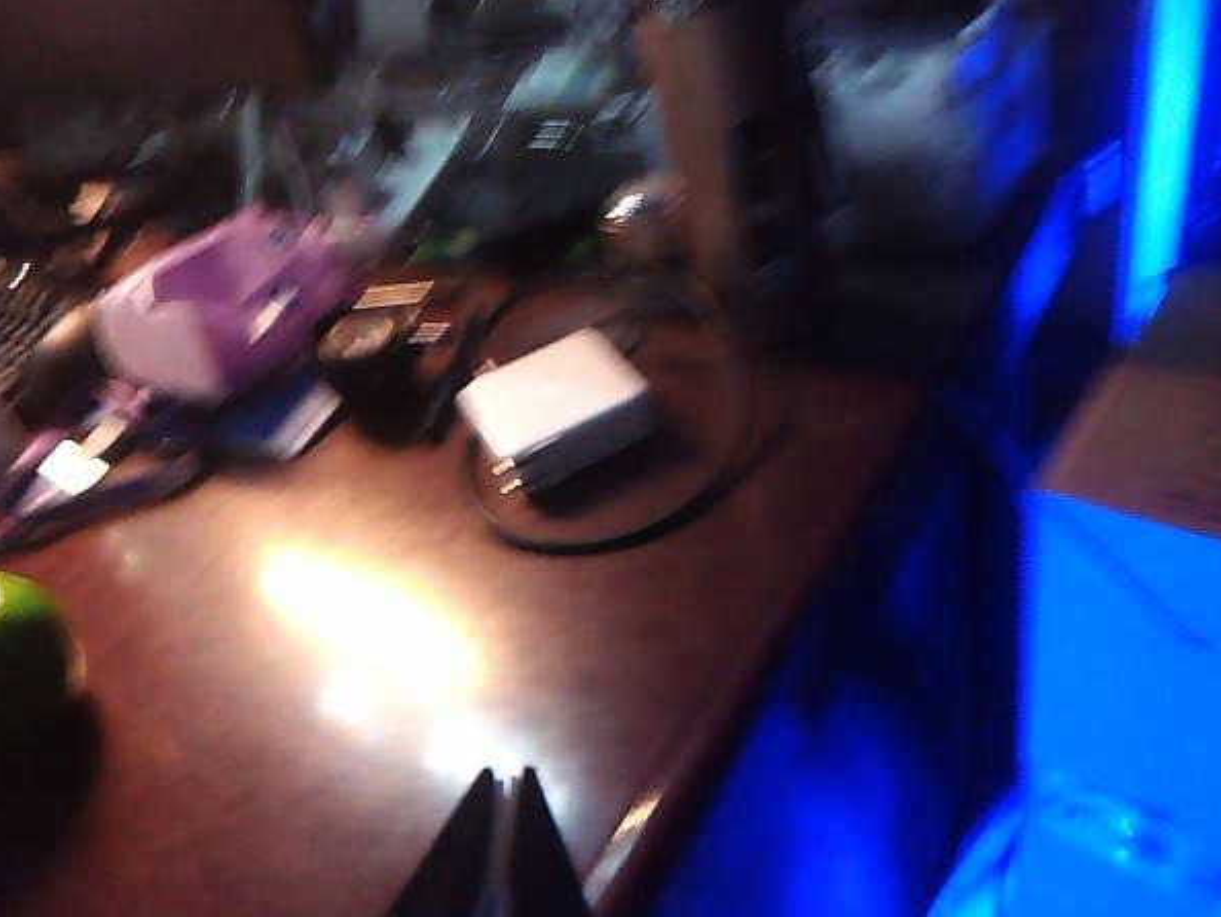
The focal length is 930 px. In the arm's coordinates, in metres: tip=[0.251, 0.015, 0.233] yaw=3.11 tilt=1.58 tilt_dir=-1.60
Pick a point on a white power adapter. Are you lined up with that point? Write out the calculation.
White power adapter: at (549, 410)
Where the gripper would land if lowered vertically: below the picture
Gap right in the picture ≈ -0.058 m
Gap up in the picture ≈ 0.334 m
Picture right, in the arm's axes = (cos(yaw), sin(yaw)) = (cos(3.11), sin(3.11)) = (-1.000, 0.032)
Picture up, in the arm's axes = (-sin(yaw), cos(yaw)) = (-0.032, -1.000)
Move = gap right × picture right + gap up × picture up = -0.058 × (-1.000, 0.032) + 0.334 × (-0.032, -1.000) = (0.047, -0.336) m
Goal = tip + move = (0.251, 0.015) + (0.047, -0.336) = (0.298, -0.321) m
Distance to move = √(0.047² + (-0.336)²) = 0.339 m
Lined up (within 0.02 m)? 0.339 ≥ 0.02, so no
